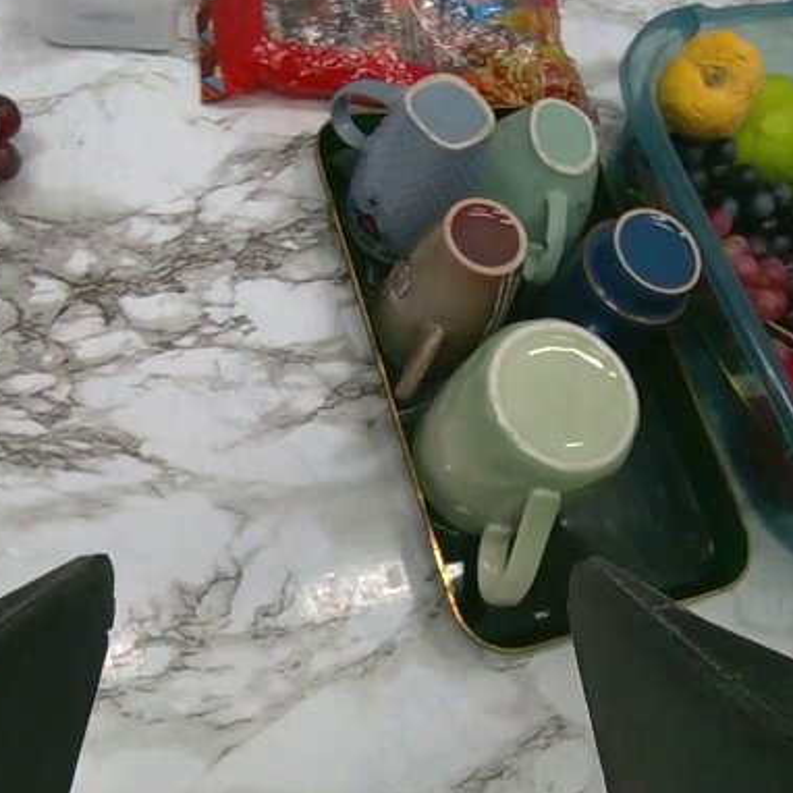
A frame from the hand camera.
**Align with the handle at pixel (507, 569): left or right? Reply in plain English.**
Relative to the gripper, the handle at pixel (507, 569) is on the right.

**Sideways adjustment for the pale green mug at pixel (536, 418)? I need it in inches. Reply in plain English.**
The sideways correction needed to align the end effector with the pale green mug at pixel (536, 418) is 3.0 inches right.

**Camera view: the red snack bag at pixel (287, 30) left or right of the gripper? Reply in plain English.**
Relative to the gripper, the red snack bag at pixel (287, 30) is on the left.

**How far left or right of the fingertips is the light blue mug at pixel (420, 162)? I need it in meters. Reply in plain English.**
I need to move sideways to line up with the light blue mug at pixel (420, 162), and the move is 0.030 meters right.

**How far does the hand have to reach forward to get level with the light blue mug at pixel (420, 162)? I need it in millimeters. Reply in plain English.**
Along the gripper's pointing direction, the light blue mug at pixel (420, 162) lies ahead of the fingertips by 289 millimeters.

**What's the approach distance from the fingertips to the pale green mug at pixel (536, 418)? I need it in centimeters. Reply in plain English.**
Only counting the approach direction, the pale green mug at pixel (536, 418) is forward of the fingertip plane by 16.2 centimeters.

